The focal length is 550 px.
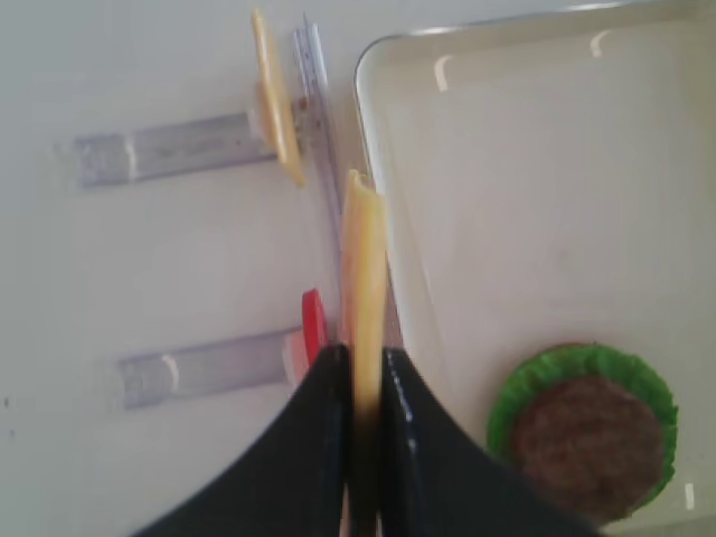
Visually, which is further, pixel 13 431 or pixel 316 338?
pixel 13 431

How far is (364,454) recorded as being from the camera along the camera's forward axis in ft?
0.302

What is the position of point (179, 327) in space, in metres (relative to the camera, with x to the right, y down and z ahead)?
(-0.120, 0.055, 0.367)

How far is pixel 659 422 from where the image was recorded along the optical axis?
0.326 metres

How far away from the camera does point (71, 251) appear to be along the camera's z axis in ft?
1.205

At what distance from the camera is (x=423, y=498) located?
0.065 m

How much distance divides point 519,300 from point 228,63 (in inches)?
9.91

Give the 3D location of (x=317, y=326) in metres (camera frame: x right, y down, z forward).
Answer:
(-0.023, 0.043, 0.293)

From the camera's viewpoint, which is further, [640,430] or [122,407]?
[122,407]

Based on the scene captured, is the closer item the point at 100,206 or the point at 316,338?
the point at 316,338

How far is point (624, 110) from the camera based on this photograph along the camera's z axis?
36.8 centimetres

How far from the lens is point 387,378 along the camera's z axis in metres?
0.100

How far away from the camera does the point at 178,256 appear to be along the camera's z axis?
1.209 ft

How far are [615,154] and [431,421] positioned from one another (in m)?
0.336

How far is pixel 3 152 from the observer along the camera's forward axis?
0.368 metres

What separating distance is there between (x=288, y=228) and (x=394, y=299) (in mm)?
86

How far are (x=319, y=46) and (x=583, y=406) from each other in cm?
28.1

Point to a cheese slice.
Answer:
(364, 263)
